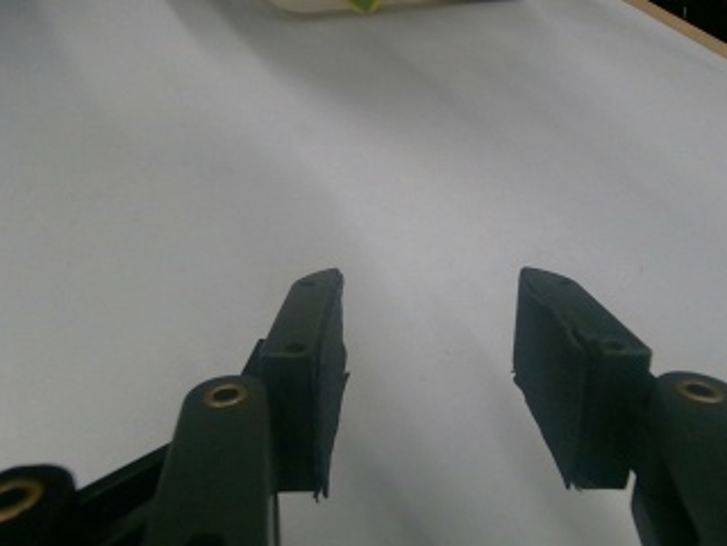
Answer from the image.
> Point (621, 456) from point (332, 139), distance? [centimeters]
About 19.1 centimeters.
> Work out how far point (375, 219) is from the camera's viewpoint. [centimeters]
Estimated at 20.1 centimeters.
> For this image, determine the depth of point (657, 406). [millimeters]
It's 63 millimeters away.
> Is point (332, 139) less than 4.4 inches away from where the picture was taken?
No
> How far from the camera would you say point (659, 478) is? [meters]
That's 0.061 meters.
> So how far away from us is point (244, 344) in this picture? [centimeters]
The camera is 15.9 centimeters from point (244, 344).
